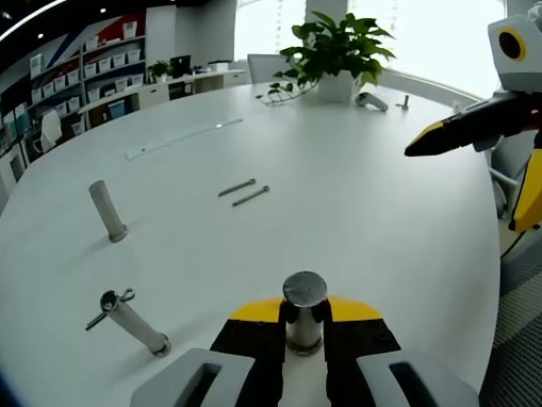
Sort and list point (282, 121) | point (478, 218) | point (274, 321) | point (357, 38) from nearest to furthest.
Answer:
point (274, 321)
point (478, 218)
point (282, 121)
point (357, 38)

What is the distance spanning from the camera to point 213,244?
0.20 m

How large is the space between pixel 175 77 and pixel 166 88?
83.4 cm

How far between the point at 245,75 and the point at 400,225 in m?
3.32

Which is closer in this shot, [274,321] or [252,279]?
[274,321]

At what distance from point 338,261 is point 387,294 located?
52 mm

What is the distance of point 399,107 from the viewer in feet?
2.60

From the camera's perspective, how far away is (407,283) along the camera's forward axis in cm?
15.7

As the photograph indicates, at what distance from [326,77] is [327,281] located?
0.76 meters

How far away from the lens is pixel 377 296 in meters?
0.15

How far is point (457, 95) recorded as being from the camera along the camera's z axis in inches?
54.43

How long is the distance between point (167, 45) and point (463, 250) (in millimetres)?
5525

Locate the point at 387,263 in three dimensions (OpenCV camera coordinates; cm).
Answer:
(10.2, 5.5, 17.7)

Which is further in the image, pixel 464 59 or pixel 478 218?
pixel 464 59

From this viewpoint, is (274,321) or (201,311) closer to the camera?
(274,321)

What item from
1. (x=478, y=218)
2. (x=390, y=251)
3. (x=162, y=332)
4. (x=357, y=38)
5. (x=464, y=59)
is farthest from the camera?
(x=464, y=59)

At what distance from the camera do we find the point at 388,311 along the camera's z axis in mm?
140

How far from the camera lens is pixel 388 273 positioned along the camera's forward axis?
168 millimetres

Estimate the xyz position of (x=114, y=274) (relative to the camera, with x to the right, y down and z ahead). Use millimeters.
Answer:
(-152, 67, 170)

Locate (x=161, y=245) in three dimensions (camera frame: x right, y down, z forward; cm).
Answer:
(-11.0, 4.1, 20.3)

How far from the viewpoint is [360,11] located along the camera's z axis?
1662 millimetres

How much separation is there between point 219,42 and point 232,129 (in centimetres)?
449.5

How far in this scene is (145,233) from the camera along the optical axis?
0.22 m
